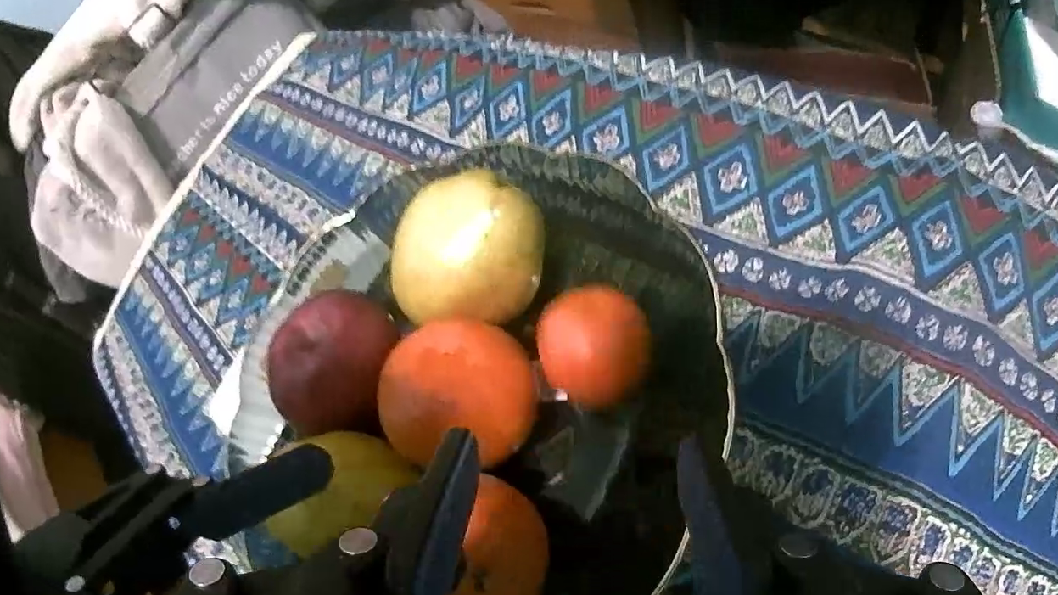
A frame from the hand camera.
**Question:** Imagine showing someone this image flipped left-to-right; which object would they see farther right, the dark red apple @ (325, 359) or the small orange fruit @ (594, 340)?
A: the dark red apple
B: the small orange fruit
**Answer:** A: the dark red apple

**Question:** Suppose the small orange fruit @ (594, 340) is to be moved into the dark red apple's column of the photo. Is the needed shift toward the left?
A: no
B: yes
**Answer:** B: yes

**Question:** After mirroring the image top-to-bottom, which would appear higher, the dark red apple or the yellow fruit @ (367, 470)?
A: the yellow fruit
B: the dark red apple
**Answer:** A: the yellow fruit

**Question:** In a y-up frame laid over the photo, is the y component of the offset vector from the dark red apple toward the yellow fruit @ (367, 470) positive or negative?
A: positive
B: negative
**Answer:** B: negative

